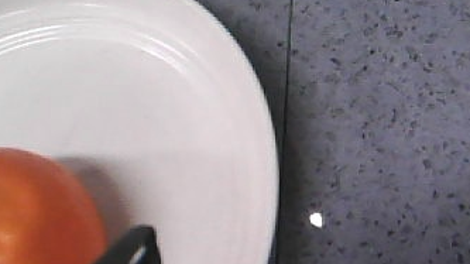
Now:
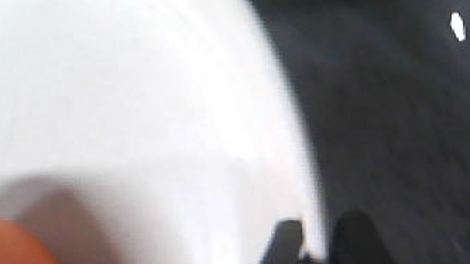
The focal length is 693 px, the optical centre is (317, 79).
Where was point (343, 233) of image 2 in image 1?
on the gripper
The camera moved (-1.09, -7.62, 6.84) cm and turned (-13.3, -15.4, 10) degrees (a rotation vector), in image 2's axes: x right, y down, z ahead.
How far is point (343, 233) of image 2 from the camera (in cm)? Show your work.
In image 1: it moves with the camera, so can't triangulate
Depth by eye ≈ 10.5 cm
